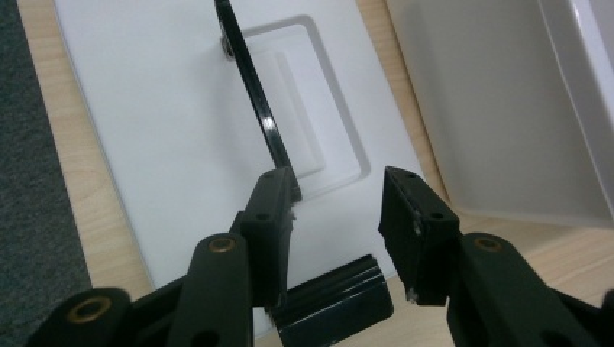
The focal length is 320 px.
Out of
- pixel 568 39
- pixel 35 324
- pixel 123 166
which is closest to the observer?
pixel 568 39

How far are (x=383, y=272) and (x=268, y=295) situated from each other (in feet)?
0.43

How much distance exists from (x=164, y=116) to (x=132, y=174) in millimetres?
36

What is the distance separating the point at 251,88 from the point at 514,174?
138 mm

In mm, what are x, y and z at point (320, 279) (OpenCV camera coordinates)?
(8, 61, 180)

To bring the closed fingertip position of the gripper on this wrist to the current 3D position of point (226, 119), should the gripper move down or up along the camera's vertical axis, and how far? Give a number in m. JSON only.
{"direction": "up", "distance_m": 0.039}

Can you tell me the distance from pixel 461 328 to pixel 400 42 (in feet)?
0.67

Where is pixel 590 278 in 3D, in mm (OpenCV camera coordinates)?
(222, 82, 246)

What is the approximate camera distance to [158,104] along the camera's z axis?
17.6 centimetres

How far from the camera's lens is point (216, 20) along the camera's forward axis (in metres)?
0.19

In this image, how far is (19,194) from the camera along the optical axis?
0.75 m

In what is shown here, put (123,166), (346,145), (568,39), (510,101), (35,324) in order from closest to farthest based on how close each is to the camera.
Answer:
(568,39) → (510,101) → (123,166) → (346,145) → (35,324)

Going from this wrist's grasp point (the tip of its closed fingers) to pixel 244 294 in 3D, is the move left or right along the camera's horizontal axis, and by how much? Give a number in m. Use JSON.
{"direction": "left", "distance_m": 0.021}

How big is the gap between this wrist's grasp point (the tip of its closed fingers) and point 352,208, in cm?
8.1

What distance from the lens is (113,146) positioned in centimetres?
17.2

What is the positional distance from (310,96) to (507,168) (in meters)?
0.12

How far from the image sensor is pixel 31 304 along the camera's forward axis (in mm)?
738

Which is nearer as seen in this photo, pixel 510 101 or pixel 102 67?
pixel 510 101

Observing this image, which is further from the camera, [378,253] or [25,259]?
[25,259]

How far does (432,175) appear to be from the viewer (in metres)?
0.23

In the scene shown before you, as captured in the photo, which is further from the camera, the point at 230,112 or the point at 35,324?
the point at 35,324

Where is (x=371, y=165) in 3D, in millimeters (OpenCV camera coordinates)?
(40, -5, 196)

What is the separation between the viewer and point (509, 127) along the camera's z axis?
15.4cm

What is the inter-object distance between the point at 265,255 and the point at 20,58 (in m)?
1.02

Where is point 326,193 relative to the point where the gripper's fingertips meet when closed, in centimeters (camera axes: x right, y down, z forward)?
(0.2, 0.4, 7.7)

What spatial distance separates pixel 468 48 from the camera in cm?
16.5

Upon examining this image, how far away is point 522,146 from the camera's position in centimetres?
15.0
